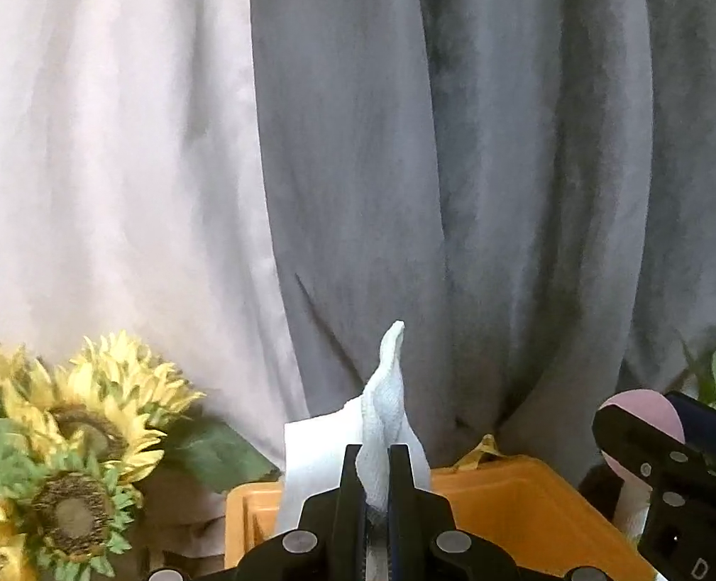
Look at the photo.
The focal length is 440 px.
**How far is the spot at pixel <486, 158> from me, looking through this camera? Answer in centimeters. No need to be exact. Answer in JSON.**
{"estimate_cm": 32}

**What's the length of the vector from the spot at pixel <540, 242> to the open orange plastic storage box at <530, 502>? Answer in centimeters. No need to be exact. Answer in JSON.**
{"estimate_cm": 25}

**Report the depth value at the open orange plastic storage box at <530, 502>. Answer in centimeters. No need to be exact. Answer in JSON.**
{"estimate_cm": 35}

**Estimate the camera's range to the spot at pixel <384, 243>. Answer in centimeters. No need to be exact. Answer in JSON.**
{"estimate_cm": 33}

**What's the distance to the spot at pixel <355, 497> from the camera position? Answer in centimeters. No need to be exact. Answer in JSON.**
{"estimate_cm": 9}

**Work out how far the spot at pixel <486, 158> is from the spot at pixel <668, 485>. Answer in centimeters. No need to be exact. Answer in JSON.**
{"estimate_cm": 28}

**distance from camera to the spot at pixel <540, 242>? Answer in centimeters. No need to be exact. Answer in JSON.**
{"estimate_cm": 38}

